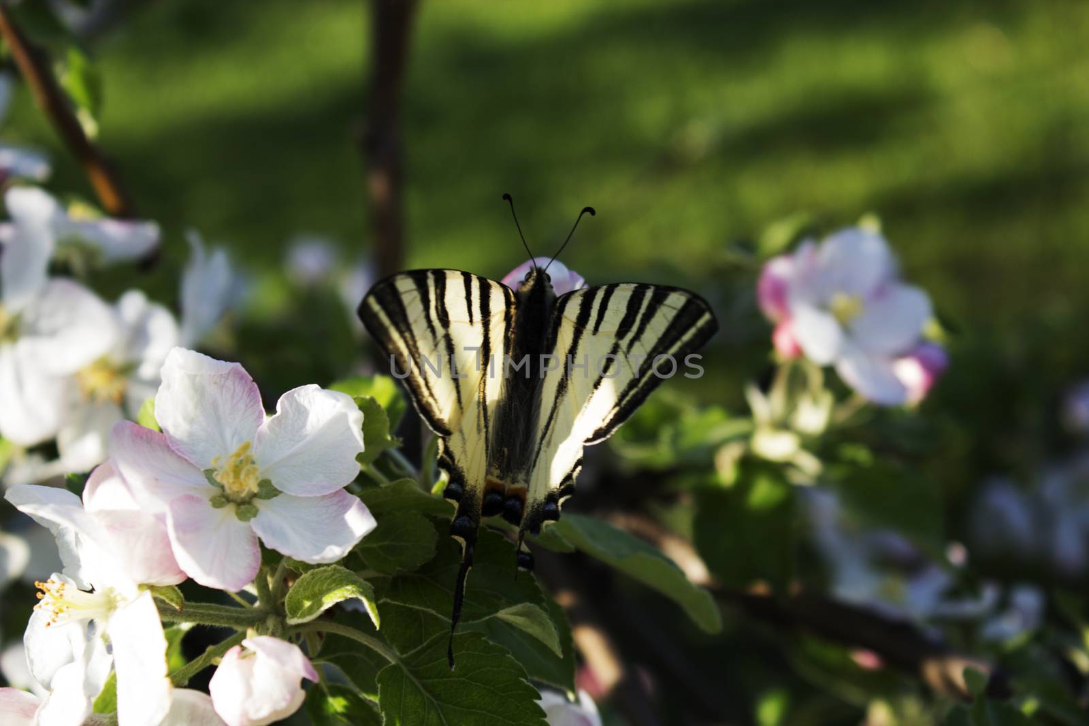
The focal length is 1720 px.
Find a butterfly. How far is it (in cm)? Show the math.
Location: (525, 381)
Opposite edges: (433, 430), (685, 290)
Apparent size = √((685 − 433)² + (430 − 290)²) = 288 px
True size ≈ 4.1 cm
Depth = focal length × true size ÷ apparent size = 1720 × 4.1 ÷ 288 = 24.5 cm
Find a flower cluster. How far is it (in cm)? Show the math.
Location: (853, 315)
Opposite edges: (781, 256), (931, 384)
Apparent size = √((931 − 781)² + (384 − 256)²) = 197 px
True size ≈ 3.6 cm
Depth = focal length × true size ÷ apparent size = 1720 × 3.6 ÷ 197 = 31.4 cm
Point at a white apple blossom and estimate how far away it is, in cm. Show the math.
Location: (245, 470)
Opposite edges: (121, 422), (374, 522)
Apparent size = √((374 − 121)² + (522 − 422)²) = 272 px
True size ≈ 3.5 cm
Depth = focal length × true size ÷ apparent size = 1720 × 3.5 ÷ 272 = 22.1 cm
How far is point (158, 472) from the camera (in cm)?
22.0
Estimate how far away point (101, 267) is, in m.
0.31
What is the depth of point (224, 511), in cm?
22.1
